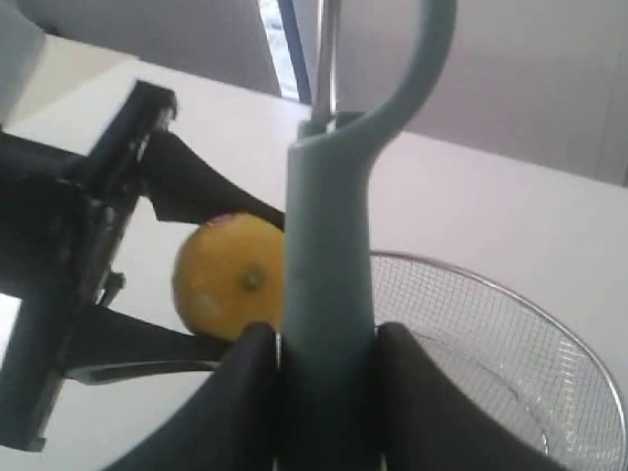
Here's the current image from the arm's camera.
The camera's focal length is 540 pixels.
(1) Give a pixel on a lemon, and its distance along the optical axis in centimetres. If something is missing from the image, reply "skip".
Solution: (230, 275), 22.1 centimetres
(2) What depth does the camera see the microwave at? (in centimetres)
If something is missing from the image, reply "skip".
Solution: skip
